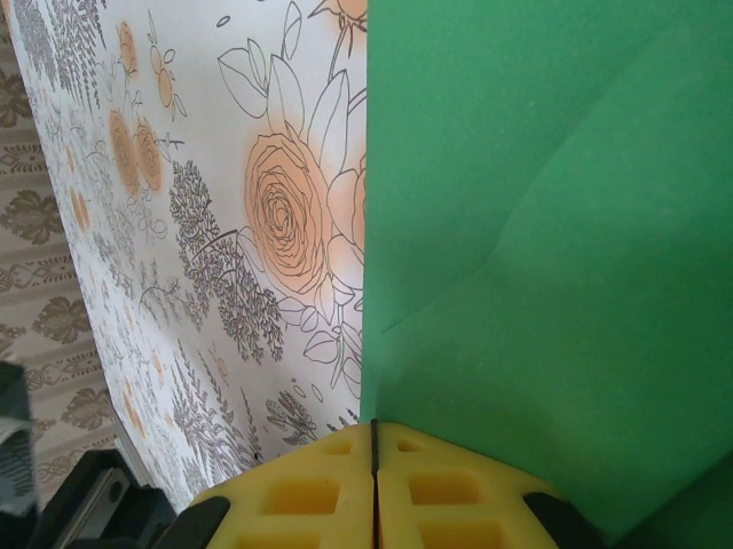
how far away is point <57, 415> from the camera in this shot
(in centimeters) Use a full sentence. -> The camera's distance to point <57, 415> comes out to 61.6 cm.
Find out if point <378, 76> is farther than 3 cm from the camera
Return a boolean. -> True
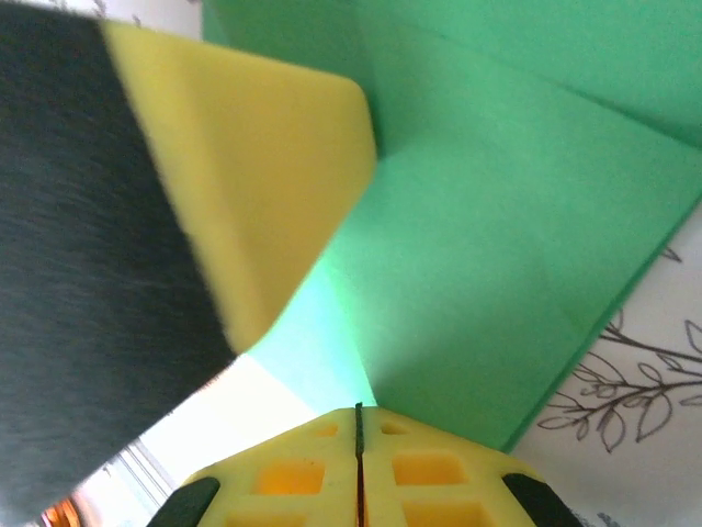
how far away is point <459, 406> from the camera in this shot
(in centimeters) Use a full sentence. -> The camera's distance to point <459, 406> comes out to 8.1 cm.
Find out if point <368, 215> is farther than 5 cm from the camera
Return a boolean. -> True
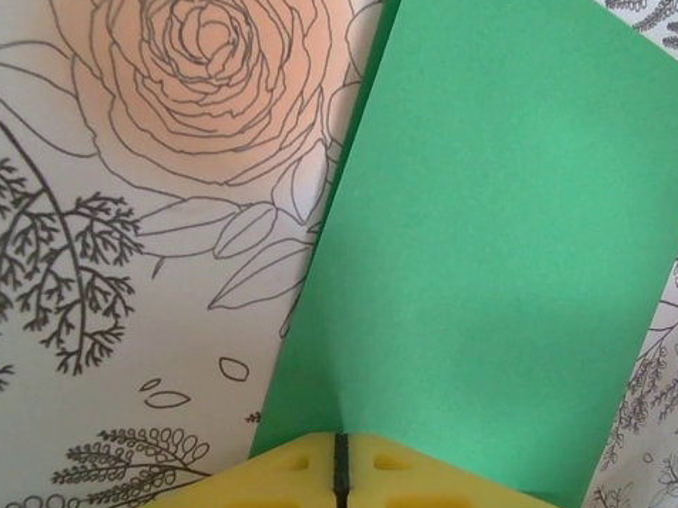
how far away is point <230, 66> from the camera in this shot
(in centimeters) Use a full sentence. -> The camera's distance to point <230, 66> comes out to 7.4 cm.
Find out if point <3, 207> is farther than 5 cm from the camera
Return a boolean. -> True
